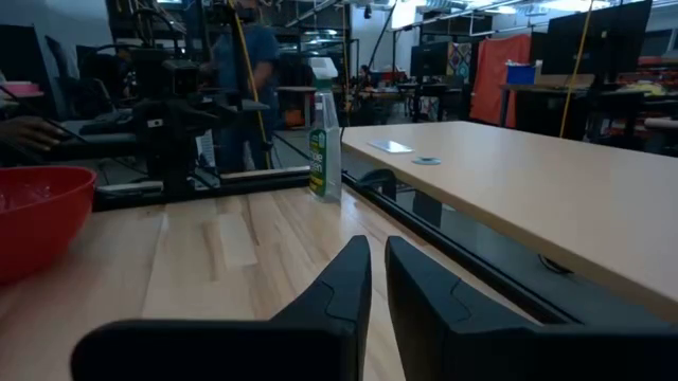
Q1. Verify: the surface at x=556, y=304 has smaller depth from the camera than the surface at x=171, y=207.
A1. yes

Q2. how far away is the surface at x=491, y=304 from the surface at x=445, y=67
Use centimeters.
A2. approximately 608.4 cm

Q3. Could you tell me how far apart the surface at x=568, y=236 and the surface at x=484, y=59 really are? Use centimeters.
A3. approximately 562.3 cm

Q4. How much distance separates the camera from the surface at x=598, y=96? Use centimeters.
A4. approximately 263.5 cm

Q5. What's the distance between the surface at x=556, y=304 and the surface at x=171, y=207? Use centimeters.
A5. approximately 65.5 cm

